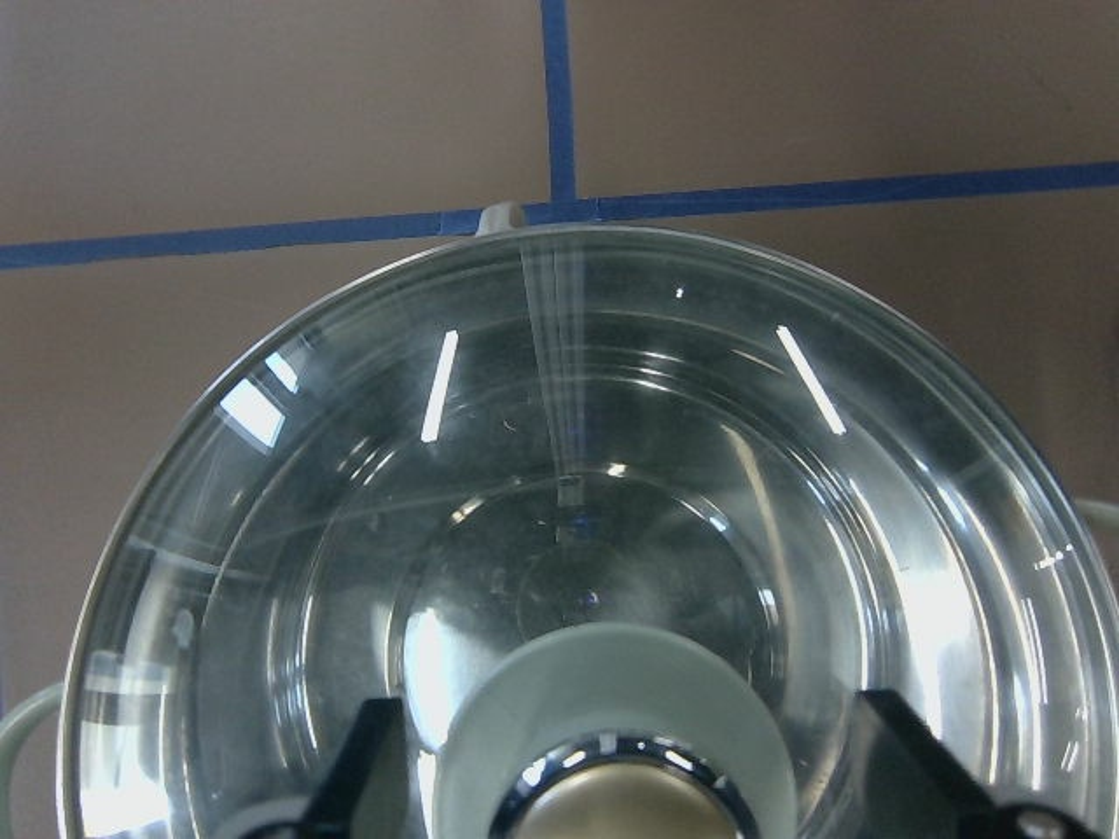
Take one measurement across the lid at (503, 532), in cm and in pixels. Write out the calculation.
True size ≈ 21.8 cm
Edges: (116, 532), (1083, 532)
Size in the image = 1083 - 116 = 967 px
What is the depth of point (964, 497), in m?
0.193
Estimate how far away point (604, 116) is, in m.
0.327
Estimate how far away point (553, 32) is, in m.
0.329
